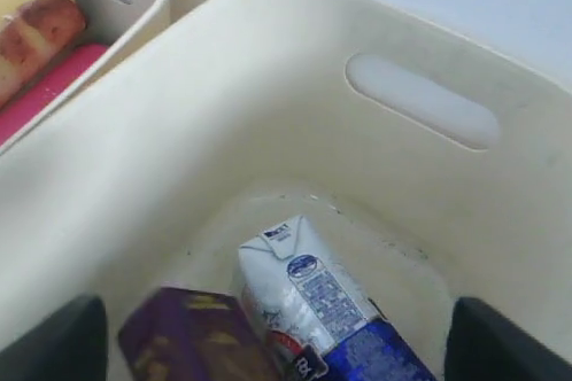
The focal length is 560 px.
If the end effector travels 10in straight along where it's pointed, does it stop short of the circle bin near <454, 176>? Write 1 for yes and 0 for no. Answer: 0
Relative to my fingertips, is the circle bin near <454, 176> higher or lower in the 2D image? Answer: higher
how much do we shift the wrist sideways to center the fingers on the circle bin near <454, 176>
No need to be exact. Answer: right: 3in
